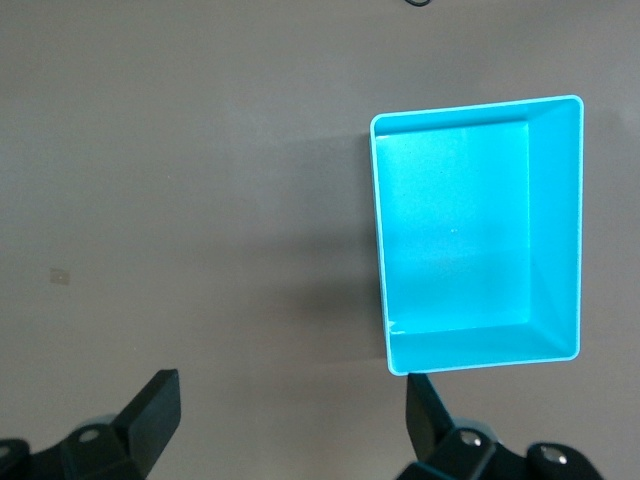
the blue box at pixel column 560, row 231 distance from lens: 19.1 inches.
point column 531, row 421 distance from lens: 23.3 inches.
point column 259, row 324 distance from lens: 22.6 inches.
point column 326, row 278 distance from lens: 22.2 inches.
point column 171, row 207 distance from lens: 21.7 inches.
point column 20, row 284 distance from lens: 22.4 inches.
